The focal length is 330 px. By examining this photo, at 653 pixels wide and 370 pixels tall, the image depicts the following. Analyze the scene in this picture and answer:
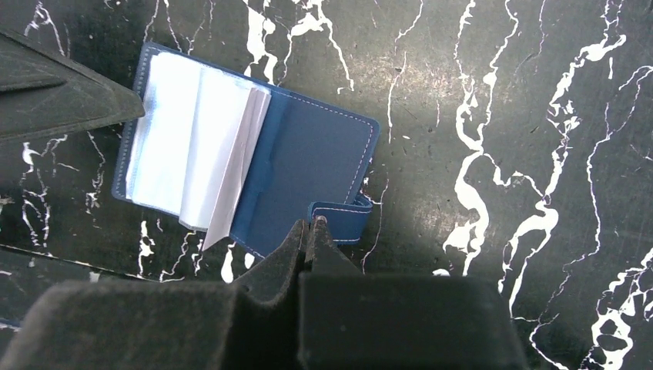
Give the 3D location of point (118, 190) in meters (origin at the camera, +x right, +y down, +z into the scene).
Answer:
(-0.145, 0.002, 0.231)

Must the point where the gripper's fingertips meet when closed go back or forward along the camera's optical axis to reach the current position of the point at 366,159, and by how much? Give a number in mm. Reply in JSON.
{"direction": "forward", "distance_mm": 58}

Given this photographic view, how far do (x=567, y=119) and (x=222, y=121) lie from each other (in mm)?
201

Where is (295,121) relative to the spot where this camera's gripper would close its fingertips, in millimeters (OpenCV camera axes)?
(-12, -59, 57)

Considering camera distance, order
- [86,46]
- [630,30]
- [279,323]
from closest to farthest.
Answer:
[279,323], [630,30], [86,46]

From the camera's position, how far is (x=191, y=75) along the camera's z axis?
0.198 meters

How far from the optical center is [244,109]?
0.639 ft

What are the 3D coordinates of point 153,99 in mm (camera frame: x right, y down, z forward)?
(-107, -54, 204)

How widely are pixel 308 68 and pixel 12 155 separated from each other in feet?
0.742

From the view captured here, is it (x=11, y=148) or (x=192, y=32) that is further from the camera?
(x=11, y=148)

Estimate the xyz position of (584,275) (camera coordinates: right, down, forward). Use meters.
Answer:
(0.160, 0.054, 0.205)

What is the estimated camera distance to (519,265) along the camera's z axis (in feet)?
0.686

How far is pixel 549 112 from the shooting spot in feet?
0.629

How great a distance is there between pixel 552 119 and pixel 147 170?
248 mm

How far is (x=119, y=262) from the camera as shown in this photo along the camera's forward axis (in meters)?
0.246

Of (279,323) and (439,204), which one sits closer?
(279,323)

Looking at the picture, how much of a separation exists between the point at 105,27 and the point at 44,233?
15.9 cm

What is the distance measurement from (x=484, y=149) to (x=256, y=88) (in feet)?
0.464

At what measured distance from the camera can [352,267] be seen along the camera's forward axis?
9.2cm

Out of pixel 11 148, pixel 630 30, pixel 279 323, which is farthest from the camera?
pixel 11 148

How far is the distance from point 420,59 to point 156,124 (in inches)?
6.50

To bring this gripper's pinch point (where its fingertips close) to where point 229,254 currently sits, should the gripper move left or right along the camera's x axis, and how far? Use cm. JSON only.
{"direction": "left", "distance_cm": 6.1}

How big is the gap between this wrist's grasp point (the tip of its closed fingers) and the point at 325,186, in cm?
6.4

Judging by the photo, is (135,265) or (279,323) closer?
(279,323)

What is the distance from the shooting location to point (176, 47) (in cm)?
21.2

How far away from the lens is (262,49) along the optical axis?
0.206 m

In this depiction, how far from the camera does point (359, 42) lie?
198mm
